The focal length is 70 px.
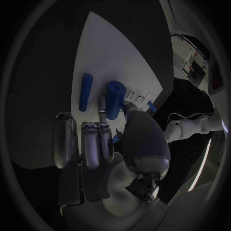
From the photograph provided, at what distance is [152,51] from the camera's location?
0.106 metres

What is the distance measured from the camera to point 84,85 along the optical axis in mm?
77

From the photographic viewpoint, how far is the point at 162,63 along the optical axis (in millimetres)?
148

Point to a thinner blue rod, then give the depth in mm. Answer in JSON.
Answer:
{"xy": [84, 92], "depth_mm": 83}

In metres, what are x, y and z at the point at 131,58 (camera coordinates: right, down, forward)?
(0.032, -0.084, 0.099)

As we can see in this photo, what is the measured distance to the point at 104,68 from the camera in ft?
0.298

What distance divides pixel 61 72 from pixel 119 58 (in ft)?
0.296

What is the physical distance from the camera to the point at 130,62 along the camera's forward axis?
104 millimetres

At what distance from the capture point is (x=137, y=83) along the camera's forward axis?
0.510ft

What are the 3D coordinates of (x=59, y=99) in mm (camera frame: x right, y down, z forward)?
(-90, -20, 84)

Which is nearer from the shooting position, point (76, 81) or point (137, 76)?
point (76, 81)

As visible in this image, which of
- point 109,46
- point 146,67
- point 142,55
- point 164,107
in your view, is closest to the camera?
point 109,46

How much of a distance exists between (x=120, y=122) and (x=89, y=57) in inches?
8.77

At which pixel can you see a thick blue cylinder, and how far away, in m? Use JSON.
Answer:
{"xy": [115, 98], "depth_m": 0.103}

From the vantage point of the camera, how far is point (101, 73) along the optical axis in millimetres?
95

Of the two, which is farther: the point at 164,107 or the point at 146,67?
the point at 164,107

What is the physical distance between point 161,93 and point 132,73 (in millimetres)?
332

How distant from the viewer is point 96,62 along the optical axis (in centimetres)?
7.8

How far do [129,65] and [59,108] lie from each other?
0.147 meters
